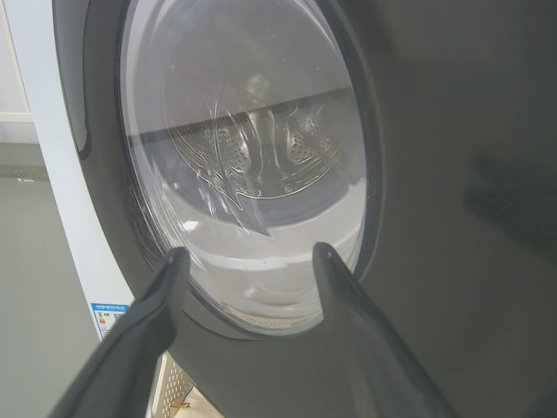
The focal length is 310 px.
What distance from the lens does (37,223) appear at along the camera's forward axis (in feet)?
2.912

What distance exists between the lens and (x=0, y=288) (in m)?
0.673

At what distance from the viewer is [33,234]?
845 mm

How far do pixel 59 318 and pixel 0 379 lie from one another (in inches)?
5.44

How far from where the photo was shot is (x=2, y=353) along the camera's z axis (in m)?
0.547

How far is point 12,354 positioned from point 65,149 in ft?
1.440

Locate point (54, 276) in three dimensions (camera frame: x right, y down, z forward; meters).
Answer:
(-0.534, 0.162, 0.721)

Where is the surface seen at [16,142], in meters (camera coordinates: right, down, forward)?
(-1.016, -0.258, 1.136)

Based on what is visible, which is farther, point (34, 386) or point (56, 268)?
point (56, 268)

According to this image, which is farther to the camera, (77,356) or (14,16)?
(77,356)

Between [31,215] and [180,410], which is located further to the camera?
[31,215]

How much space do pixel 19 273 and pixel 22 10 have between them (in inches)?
25.86

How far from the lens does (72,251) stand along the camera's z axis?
46.3cm

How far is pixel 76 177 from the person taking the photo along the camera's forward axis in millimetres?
400

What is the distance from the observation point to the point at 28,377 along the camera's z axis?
516 mm

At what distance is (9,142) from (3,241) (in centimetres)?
56.1

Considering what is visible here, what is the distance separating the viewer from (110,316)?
0.533 metres

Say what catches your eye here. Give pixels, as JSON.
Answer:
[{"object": "door", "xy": [424, 166]}]
